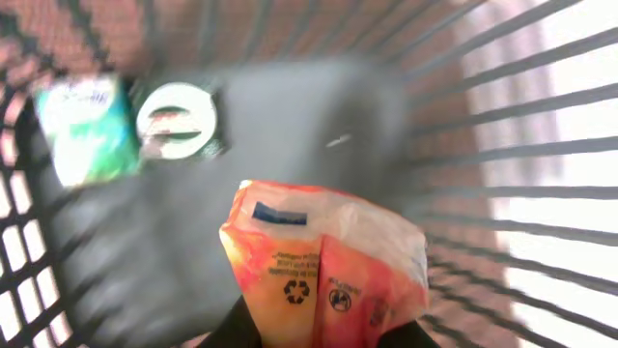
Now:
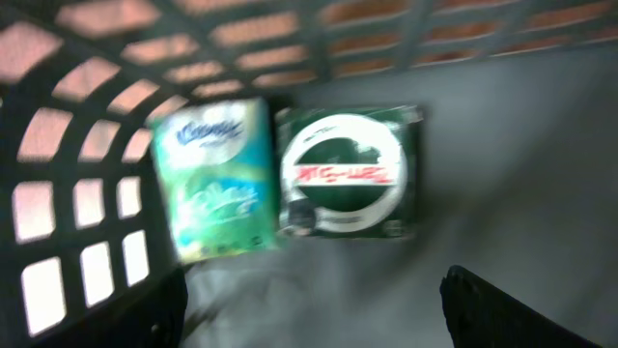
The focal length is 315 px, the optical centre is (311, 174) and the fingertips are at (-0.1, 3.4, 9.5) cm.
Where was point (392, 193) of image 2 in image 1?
[207, 132]
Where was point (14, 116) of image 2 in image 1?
out of view
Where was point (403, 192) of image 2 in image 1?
[215, 130]
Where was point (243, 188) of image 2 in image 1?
[111, 132]
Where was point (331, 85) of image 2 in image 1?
[166, 69]
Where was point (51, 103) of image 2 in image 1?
out of view
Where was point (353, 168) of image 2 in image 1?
[184, 118]
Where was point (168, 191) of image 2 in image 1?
[52, 138]
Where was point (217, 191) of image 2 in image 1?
[92, 135]
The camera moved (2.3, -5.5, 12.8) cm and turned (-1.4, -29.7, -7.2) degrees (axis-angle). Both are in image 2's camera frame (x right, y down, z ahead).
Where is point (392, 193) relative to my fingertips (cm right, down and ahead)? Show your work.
Same point in image 1: (207, 132)
Lens distortion: small
With the camera's turn undone = (207, 132) rotated by (1.4, 29.7, 7.2) degrees = (381, 123)
Shift in y = 123 - 193 = -70 px
Pixels from centre = 123 - 174 = -51 px
Depth = (focal length * move down - pixels from centre * move ahead) / shift = (315 * (-5.5) - (-51) * 12.8) / (-70) = (-1732.5 - (-652.8)) / (-70) = -1079.7 / (-70) = 15.4 cm
Right of the camera = (x - centre x) * depth / focal length = (392 - 311) * 15.4 / 315 = 4.0 cm
Down from the camera = (y - centre y) * depth / focal length = (193 - 174) * 15.4 / 315 = 0.9 cm
From the fingertips = (right, down, depth) - fingertips = (4.0, 0.9, 15.4) - (-0.1, 3.4, 9.5) = (4.1, -2.5, 5.9) cm
Is that point where the fingertips would close? no
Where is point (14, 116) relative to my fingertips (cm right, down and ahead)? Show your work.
Same point in image 1: out of view, so can't triangulate
Estimated depth: about 10.3 cm
Right of the camera: about -9.9 cm
Down from the camera: about -1.9 cm
From the fingertips = (right, down, depth) - fingertips = (-9.9, -1.9, 10.3) - (-0.1, 3.4, 9.5) = (-9.8, -5.3, 0.8) cm
Is that point where the fingertips would close? no
